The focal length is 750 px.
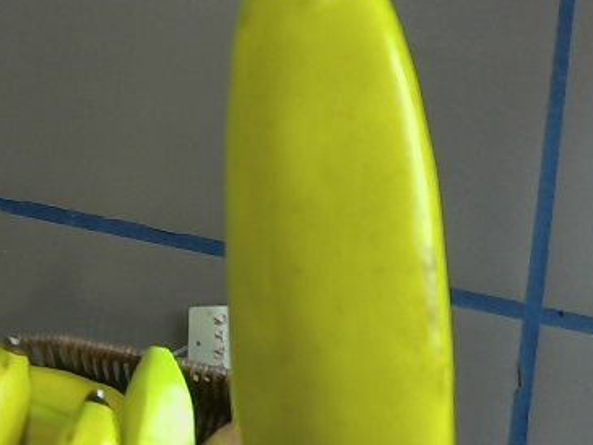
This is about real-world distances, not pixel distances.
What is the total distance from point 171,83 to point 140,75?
0.022 m

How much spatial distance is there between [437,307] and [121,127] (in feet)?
1.333

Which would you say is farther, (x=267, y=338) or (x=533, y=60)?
(x=533, y=60)

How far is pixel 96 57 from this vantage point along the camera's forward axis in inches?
19.64

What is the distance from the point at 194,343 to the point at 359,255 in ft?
1.165

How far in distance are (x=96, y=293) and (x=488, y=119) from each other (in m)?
0.270

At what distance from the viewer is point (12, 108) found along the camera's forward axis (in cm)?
49.3

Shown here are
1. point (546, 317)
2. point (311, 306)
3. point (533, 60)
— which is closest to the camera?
point (311, 306)

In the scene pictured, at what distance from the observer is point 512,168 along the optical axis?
47.5 centimetres

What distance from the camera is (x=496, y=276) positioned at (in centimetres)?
46.1

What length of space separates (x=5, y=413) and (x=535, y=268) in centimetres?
30.5

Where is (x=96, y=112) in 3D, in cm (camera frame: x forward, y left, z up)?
(49.1, 13.2, 7.3)

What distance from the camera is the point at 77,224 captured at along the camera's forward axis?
0.476m

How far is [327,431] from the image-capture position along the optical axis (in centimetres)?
11.0

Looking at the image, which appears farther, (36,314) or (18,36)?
(18,36)

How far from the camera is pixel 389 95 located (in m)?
0.113

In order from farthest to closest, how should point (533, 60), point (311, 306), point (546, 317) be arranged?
point (533, 60), point (546, 317), point (311, 306)

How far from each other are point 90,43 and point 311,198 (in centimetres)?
43.3

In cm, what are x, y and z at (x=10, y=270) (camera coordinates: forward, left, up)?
(47.1, 17.9, -3.0)

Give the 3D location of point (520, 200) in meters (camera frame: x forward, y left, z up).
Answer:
(0.470, -0.139, 0.014)

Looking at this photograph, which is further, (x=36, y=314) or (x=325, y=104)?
(x=36, y=314)

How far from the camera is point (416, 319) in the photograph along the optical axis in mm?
111

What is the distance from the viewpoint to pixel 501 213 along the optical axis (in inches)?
18.47
